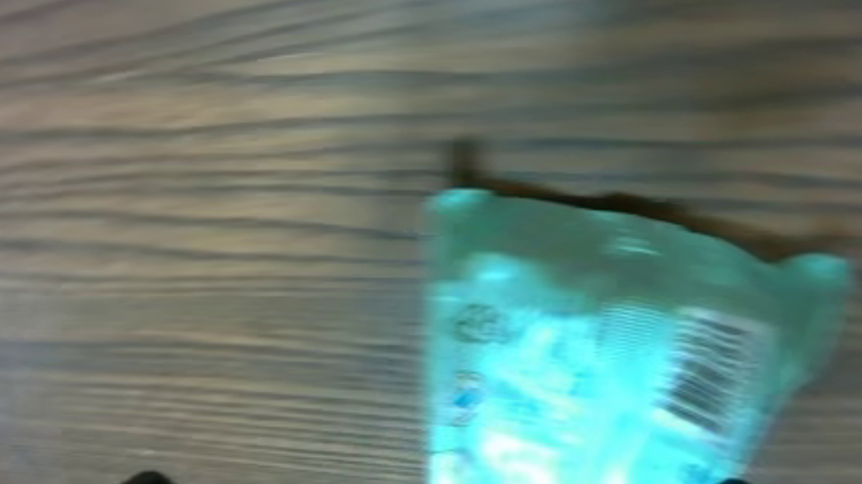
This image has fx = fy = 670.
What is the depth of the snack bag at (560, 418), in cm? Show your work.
Actual span ≈ 7.0 cm
Edge pixels: (429, 413), (765, 427)
Span in the image = √((765 − 429)² + (427 − 413)²) = 336 px
Depth = focal length × actual span ÷ span in the image = 670 × 7.0 ÷ 336 = 14.0 cm
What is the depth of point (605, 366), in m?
0.135
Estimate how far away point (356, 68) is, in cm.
13.5
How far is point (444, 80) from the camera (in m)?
0.132
